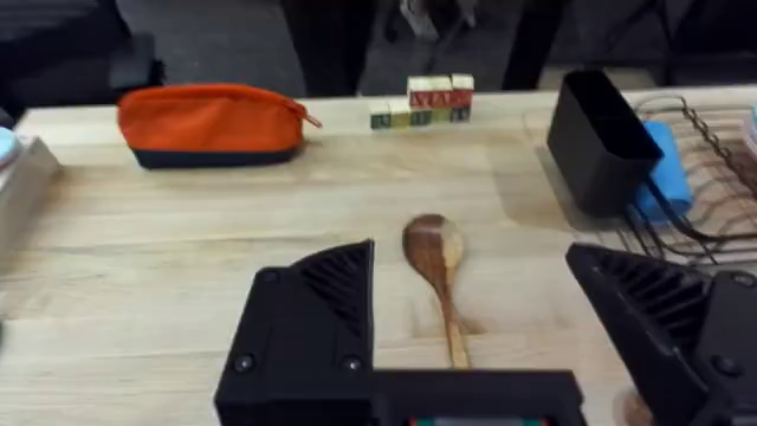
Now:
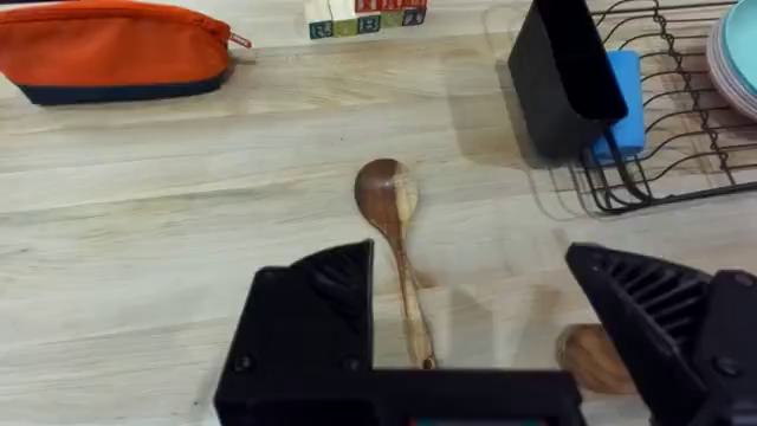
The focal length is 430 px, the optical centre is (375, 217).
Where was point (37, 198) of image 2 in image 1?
[124, 235]
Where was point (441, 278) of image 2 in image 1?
[489, 326]
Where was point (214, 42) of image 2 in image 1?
[292, 118]
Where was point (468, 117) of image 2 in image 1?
[512, 188]
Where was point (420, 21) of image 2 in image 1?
[465, 118]
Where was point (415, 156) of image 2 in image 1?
[462, 217]
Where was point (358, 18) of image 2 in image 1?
[412, 112]
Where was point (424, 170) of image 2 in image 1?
[470, 229]
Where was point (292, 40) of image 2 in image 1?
[355, 130]
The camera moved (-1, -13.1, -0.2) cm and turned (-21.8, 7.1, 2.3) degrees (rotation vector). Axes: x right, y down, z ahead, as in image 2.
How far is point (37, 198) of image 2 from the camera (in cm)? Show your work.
In image 1: (124, 235)
Lens distortion: small
With the camera's turn undone = (124, 235) rotated by (21.8, -7.1, -2.3) degrees = (26, 72)
Disparity in y = 72 - 198 = -126 px
Pixels from centre = 72 - 217 = -145 px
Depth = (focal length * move down - pixels from centre * move ahead) / disparity = (430 * (-13.1) - (-145) * (-0.2)) / (-126) = (-5633 - 29) / (-126) = -5662 / (-126) = 44.9 cm
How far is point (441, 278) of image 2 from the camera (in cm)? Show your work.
In image 1: (489, 326)
Lens distortion: small
With the camera's turn undone = (489, 326) rotated by (21.8, -7.1, -2.3) degrees = (432, 156)
Disparity in y = 156 - 278 = -122 px
Pixels from centre = 156 - 217 = -61 px
Depth = (focal length * move down - pixels from centre * move ahead) / disparity = (430 * (-13.1) - (-61) * (-0.2)) / (-122) = (-5633 - 12.2) / (-122) = -5645.2 / (-122) = 46.3 cm
